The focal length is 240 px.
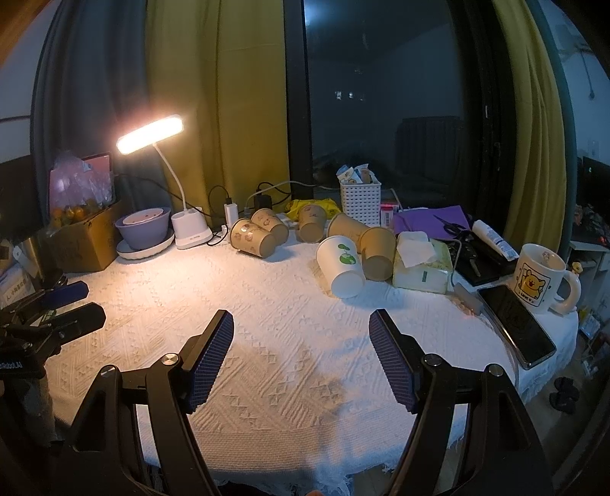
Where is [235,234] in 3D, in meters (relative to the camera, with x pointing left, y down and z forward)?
(0.140, -0.033, 0.482)

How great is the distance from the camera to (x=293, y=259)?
1.544 feet

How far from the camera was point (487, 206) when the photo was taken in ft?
2.58

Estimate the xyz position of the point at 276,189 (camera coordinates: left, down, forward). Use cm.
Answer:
(6.7, -16.5, 62.4)

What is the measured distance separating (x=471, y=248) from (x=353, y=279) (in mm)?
272

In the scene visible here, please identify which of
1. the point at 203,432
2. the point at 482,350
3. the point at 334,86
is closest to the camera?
the point at 203,432

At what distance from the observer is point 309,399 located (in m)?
0.20

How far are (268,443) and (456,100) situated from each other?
1214mm

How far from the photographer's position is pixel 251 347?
0.27m

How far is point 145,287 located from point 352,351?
1.292 feet

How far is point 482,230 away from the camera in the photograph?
0.38m

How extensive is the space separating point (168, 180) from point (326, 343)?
564mm

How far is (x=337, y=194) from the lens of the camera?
683mm

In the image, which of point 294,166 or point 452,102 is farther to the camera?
point 452,102

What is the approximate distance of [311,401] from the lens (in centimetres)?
19.6

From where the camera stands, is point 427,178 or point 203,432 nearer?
point 203,432

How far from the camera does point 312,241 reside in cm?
53.4

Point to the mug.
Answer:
(540,276)
